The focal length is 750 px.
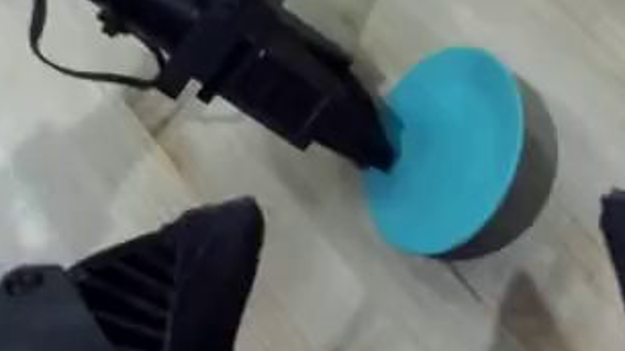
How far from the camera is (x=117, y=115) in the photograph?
0.53 metres

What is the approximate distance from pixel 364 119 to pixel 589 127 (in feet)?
0.40

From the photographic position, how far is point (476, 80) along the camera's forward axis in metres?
0.39

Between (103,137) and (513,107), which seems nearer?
(513,107)

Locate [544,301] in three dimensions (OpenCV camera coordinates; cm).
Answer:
(12.0, 6.6, 37.7)

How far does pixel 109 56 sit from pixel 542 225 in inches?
12.82

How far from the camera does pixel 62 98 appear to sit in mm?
556

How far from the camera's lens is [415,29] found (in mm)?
444

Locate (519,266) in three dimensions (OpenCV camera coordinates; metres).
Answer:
(0.110, 0.049, 0.387)

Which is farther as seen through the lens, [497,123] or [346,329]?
[346,329]

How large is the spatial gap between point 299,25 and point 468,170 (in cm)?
12.6

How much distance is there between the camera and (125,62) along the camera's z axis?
53.8 centimetres

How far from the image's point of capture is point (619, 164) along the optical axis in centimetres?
37.4

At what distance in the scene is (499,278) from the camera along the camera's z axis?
0.39 meters

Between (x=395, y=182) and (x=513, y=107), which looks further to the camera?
(x=395, y=182)

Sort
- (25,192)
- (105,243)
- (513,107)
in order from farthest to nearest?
(25,192) > (105,243) > (513,107)

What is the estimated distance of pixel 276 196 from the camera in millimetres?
462

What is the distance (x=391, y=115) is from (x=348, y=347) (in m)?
0.13

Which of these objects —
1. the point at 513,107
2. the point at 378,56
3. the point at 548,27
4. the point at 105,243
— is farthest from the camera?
the point at 105,243

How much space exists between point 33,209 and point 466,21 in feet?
1.05

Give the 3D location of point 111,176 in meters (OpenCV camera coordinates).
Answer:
(-0.131, 0.000, 0.522)

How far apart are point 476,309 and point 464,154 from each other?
0.276 feet

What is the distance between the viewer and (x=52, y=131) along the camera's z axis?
0.55 m
